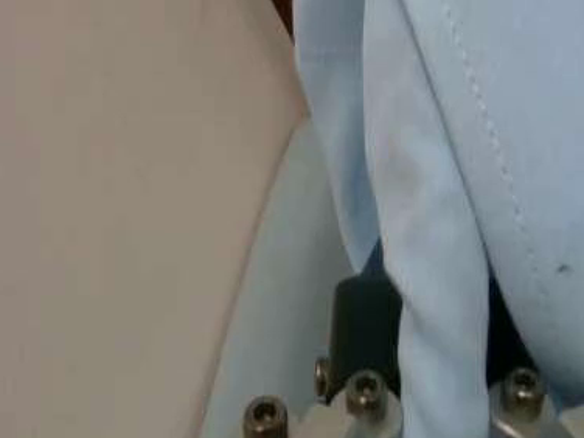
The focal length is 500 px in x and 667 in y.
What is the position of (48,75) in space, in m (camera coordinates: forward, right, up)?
(0.509, -0.223, 0.099)

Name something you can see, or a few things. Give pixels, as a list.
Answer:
- fabric (567, 129)

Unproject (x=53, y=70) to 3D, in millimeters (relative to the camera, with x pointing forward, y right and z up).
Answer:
(515, -221, 103)

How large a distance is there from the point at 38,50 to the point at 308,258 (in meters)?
0.35

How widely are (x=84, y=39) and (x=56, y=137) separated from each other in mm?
92

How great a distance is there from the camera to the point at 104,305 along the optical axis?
1.634 ft

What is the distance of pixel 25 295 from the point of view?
0.45 m

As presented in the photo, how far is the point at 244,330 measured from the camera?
24.37 inches

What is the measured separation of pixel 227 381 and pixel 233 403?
0.02 metres

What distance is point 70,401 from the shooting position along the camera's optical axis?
1.486 ft

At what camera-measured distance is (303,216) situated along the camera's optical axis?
0.72 meters

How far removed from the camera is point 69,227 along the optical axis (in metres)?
0.49

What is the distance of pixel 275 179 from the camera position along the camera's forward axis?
0.76 m

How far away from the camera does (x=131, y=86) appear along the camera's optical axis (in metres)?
0.58
